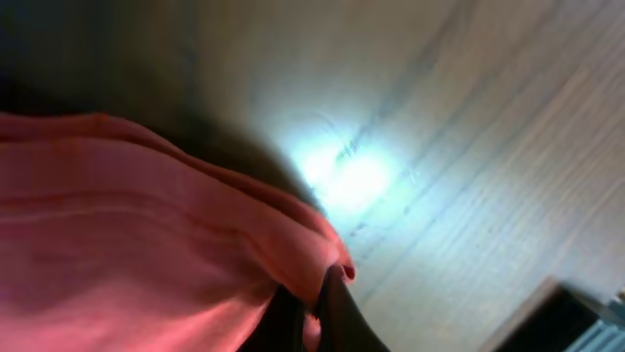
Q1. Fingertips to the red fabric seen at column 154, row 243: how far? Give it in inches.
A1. 1.8 inches

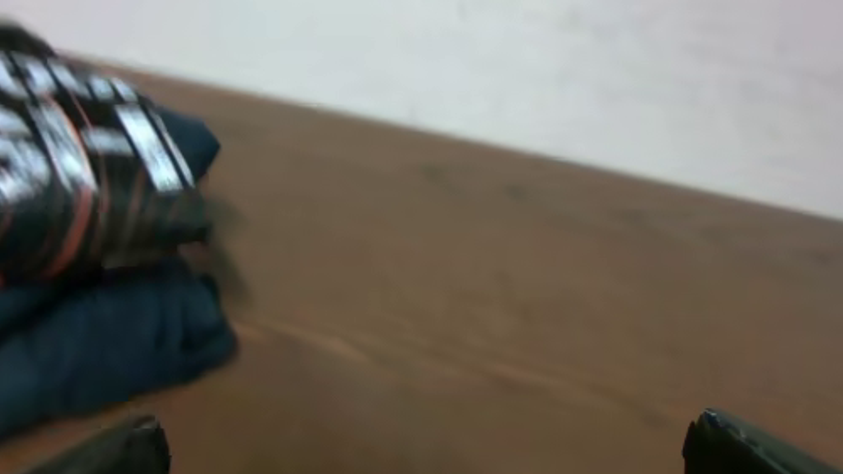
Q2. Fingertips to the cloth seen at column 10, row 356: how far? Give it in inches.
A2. 8.2 inches

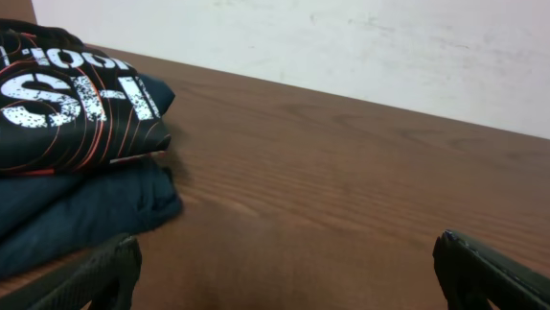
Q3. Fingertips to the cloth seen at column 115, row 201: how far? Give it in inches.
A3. 8.1 inches

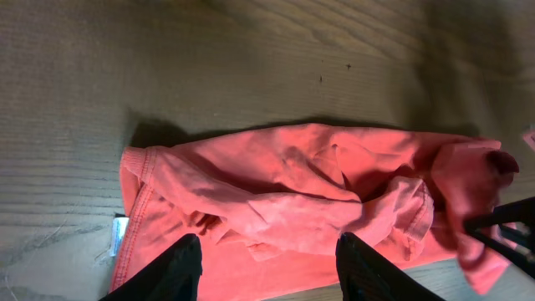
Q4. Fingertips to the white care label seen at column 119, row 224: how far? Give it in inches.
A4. 7.1 inches

